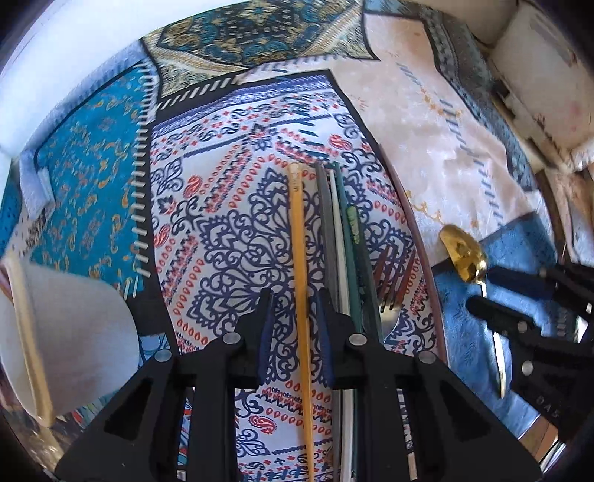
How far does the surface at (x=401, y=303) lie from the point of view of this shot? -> 127 mm
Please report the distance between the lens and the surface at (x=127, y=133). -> 156 mm
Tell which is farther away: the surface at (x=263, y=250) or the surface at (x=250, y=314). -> The surface at (x=263, y=250)
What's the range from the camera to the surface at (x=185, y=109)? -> 162 mm
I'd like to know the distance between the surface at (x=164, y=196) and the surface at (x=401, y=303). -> 176 mm
